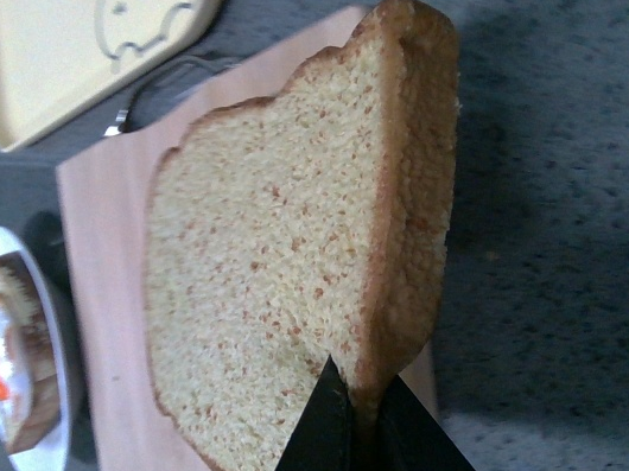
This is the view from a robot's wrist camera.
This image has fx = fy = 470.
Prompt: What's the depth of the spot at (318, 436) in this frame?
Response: around 0.072m

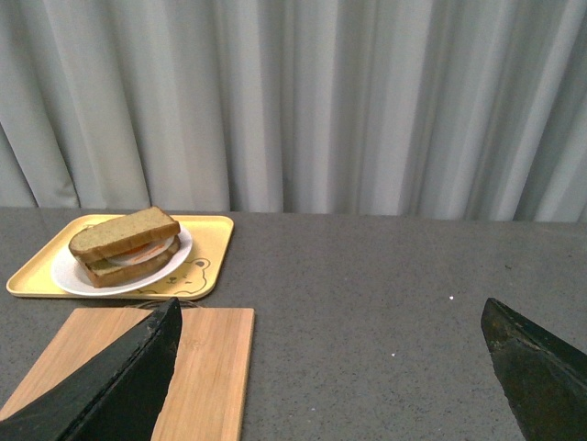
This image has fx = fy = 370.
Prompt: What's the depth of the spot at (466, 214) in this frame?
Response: around 0.754m

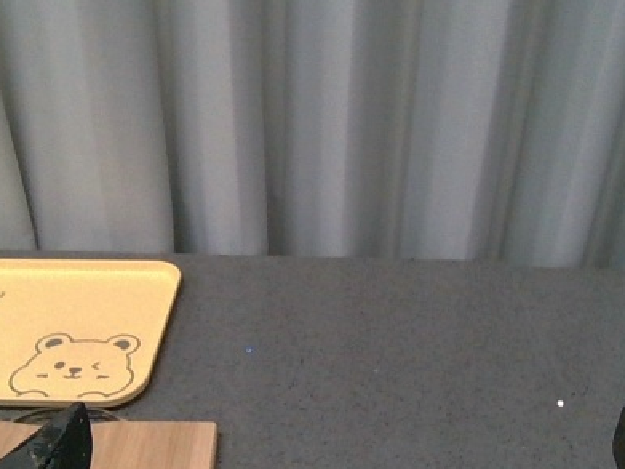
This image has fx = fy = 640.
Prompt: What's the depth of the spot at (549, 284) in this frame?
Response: around 0.696m

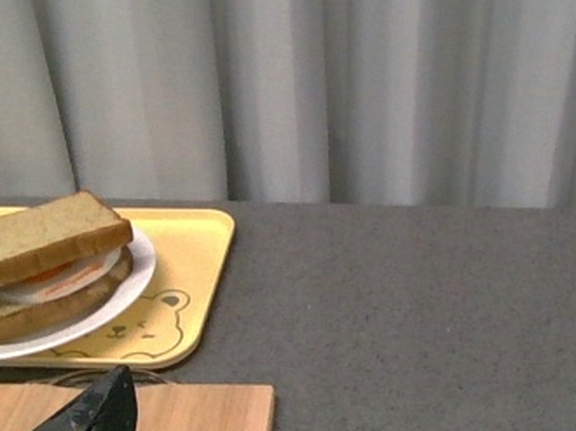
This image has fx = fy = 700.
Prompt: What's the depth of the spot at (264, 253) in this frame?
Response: around 0.663m

